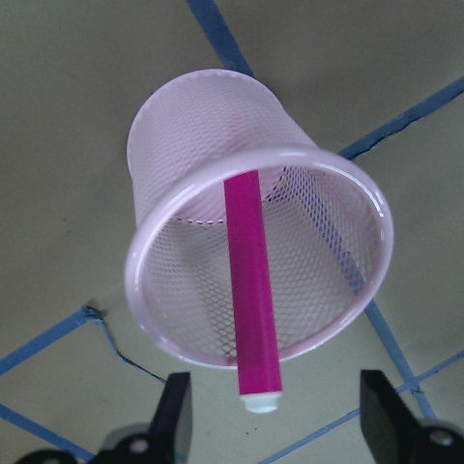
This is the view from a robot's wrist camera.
Determine the lateral and vertical displacement of the end effector required to align it with the pink pen at (260, 381) in the tool frame. I need it in meters.
Pointing the fingers straight at the pink pen at (260, 381) calls for a shift of 0.006 m left and 0.012 m up.
